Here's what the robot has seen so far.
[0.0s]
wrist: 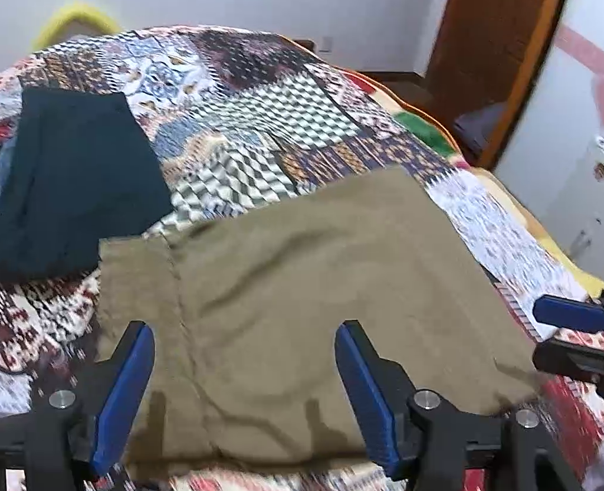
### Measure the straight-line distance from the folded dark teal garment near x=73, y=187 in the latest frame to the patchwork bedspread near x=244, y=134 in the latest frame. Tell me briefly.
~9.0 inches

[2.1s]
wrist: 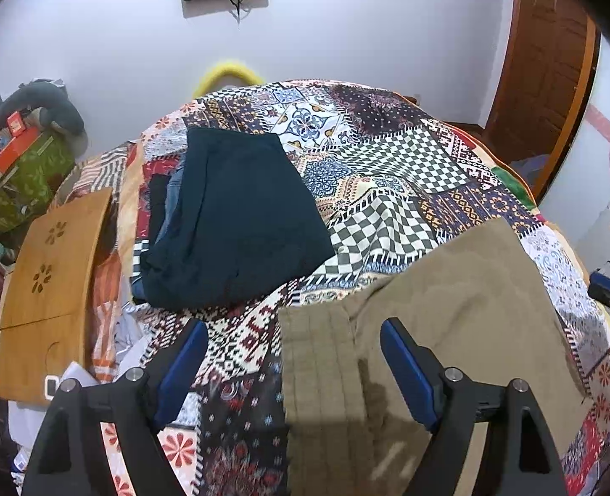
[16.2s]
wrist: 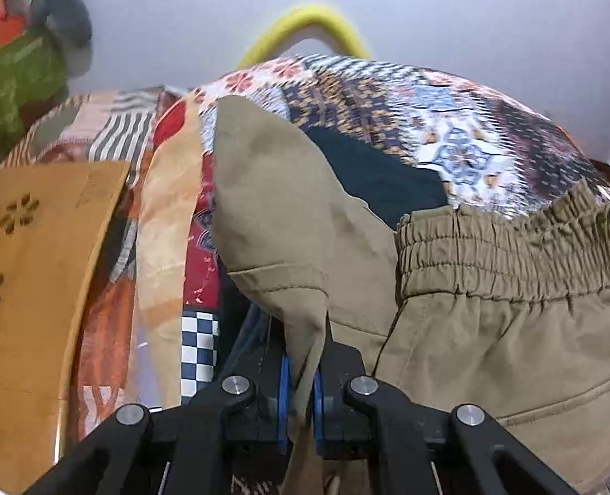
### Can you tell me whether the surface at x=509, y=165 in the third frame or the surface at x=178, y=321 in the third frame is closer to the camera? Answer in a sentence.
The nearer one is the surface at x=178, y=321 in the third frame.

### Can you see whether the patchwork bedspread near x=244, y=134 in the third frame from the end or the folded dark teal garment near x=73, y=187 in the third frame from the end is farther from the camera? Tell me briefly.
The patchwork bedspread, I'd say.

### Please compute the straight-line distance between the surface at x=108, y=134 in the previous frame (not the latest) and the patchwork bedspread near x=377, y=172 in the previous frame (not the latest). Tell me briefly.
Roughly 58.1 inches.

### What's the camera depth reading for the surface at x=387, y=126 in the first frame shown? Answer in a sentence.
That's 23.3 inches.

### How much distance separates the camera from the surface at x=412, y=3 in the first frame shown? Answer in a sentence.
That's 73.3 inches.

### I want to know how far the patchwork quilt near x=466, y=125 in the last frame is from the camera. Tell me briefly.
Close to 19.5 inches.

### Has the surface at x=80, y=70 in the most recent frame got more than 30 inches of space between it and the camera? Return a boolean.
True

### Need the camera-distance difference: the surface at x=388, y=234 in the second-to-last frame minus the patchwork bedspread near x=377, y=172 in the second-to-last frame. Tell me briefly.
-4.3 inches, approximately.

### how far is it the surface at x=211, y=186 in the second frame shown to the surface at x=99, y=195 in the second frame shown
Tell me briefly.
Around 15.4 inches, point to point.

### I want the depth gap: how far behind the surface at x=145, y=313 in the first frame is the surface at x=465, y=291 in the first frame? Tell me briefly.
About 5.5 inches further away.

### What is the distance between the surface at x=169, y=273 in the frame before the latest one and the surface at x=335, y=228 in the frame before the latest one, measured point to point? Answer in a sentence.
It comes to 8.5 inches.

